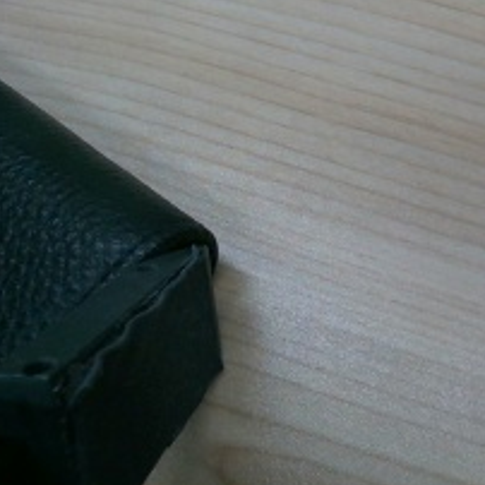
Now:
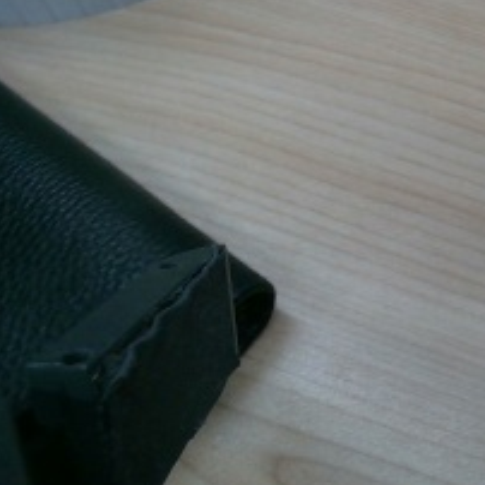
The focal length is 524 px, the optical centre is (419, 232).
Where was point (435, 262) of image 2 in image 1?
[421, 200]
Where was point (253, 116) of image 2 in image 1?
[198, 32]
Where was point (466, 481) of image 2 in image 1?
[462, 472]
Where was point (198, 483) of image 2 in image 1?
hidden
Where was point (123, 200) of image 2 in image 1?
[18, 131]
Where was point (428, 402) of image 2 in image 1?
[413, 373]
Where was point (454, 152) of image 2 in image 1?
[445, 66]
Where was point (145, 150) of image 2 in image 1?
[67, 77]
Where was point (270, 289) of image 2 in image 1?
[205, 237]
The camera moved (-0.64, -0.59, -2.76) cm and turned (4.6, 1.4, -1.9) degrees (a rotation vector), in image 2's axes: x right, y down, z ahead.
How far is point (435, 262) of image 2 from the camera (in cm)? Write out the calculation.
Same point in image 1: (421, 200)
Lens distortion: small
Without the rotation = (421, 200) rotated by (-4.6, -1.4, 1.9) degrees = (409, 242)
Disparity in x = 409 - 435 = -26 px
Pixels from centre = 409 - 419 = -10 px
Depth = (focal length × move right - pixels from centre × move ahead) / disparity = (524 × (-0.64) - (-10) × (-2.76)) / (-26) = (-335.36 - 27.6) / (-26) = -362.96 / (-26) = 14.0 cm
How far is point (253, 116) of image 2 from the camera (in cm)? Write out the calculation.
Same point in image 1: (198, 32)
Lens distortion: small
Without the rotation = (198, 32) rotated by (-4.6, -1.4, 1.9) degrees = (195, 70)
Disparity in x = 195 - 253 = -58 px
Pixels from centre = 195 - 419 = -224 px
Depth = (focal length × move right - pixels from centre × move ahead) / disparity = (524 × (-0.64) - (-224) × (-2.76)) / (-58) = (-335.36 - 618.24) / (-58) = -953.6 / (-58) = 16.4 cm
